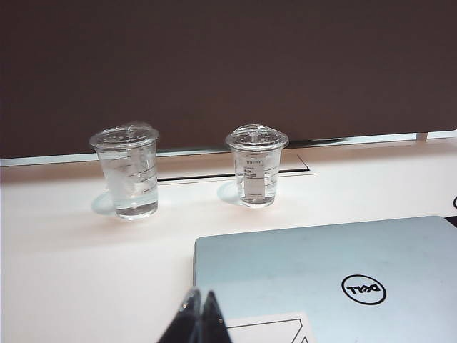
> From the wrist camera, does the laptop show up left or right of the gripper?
Right.
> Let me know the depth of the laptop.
Approximately 0.324 meters.
